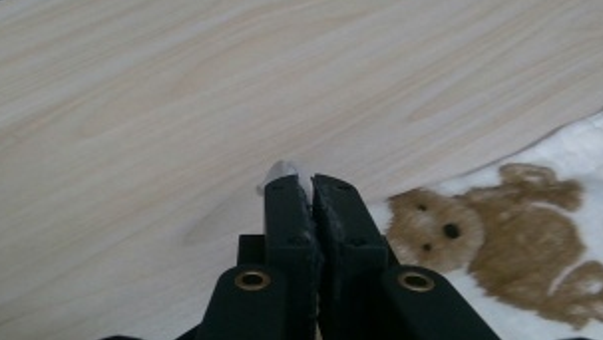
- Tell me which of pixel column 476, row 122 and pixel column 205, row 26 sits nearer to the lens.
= pixel column 476, row 122
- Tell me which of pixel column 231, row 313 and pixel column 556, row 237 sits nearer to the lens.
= pixel column 231, row 313
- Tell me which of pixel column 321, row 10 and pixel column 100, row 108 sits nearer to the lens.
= pixel column 100, row 108
